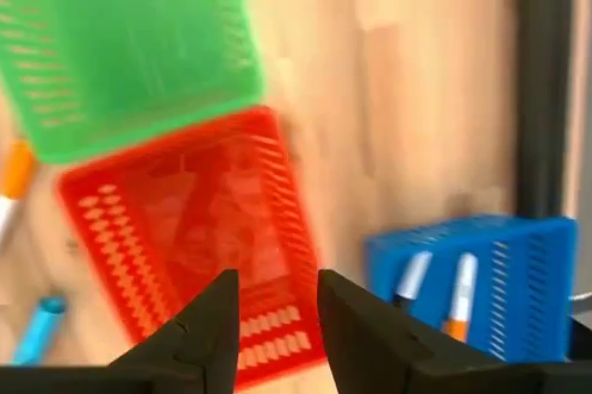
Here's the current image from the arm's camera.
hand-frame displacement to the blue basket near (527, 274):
right 0.175 m, down 0.067 m, forward 0.124 m
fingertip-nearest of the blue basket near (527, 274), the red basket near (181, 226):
the red basket
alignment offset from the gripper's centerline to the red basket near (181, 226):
left 0.050 m, down 0.039 m
